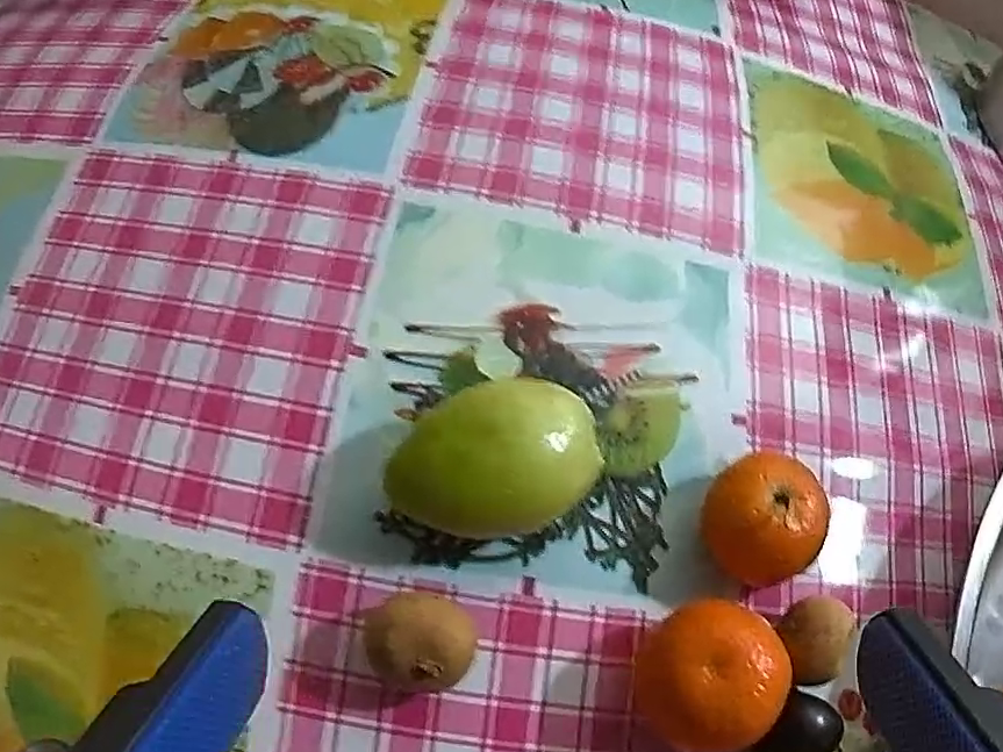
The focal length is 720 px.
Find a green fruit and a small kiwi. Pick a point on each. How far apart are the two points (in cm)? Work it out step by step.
Green fruit: pixel (501, 458), depth ~ 16.8 cm
Small kiwi: pixel (417, 636), depth ~ 15.8 cm
Offset across the image ~ 4.6 cm
Depth offset = 16.8 - 15.8 = 1.0 cm
Straight-line distance = sqrt(offset across the image**2 + depth offset**2) = sqrt(4.6**2 + 1.0**2) = 4.7 cm
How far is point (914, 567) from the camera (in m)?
0.214
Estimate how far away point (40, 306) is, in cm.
19.1
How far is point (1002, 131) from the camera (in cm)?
31.5
